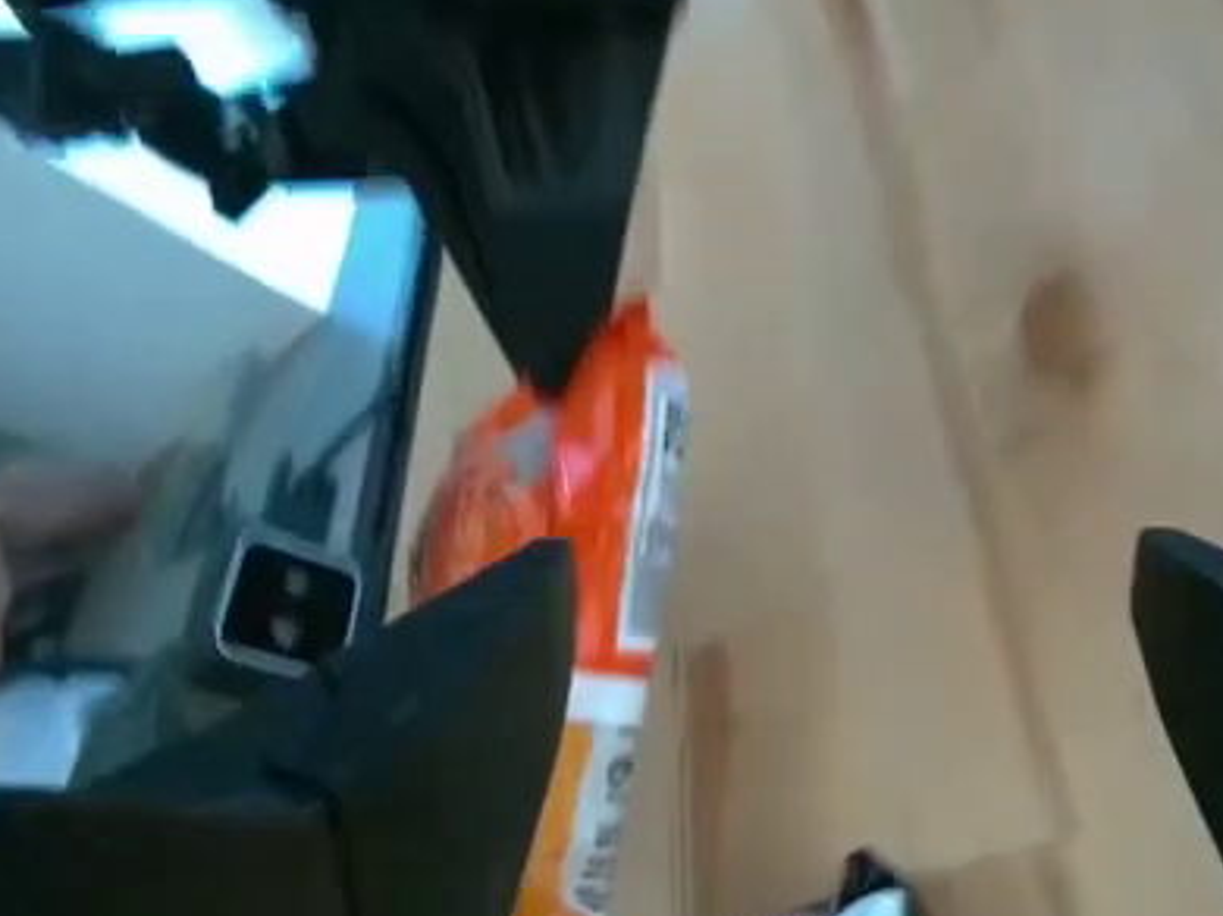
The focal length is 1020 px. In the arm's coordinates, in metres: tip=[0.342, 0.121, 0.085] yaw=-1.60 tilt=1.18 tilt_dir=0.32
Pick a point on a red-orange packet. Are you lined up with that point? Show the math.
Red-orange packet: pixel (603, 506)
Going straight down, the gripper lands at: (1197, 798)
Gap right in the image ≈ -0.067 m
Gap up in the image ≈ 0.047 m
Image right, in the arm's axes = (cos(yaw), sin(yaw)) = (cos(-1.60), sin(-1.60)) = (-0.029, -1.000)
Image up, in the arm's axes = (-sin(yaw), cos(yaw)) = (1.000, -0.029)
Move = gap right · image right + gap up · image up = -0.067 · (-0.029, -1.000) + 0.047 · (1.000, -0.029) = (0.049, 0.066) m
New position = tip + move = (0.342, 0.121) + (0.049, 0.066) = (0.391, 0.187) m
Distance to move = √(0.049² + 0.066²) = 0.082 m
Lined up (within 0.02 m)? 0.082 ≥ 0.02, so no
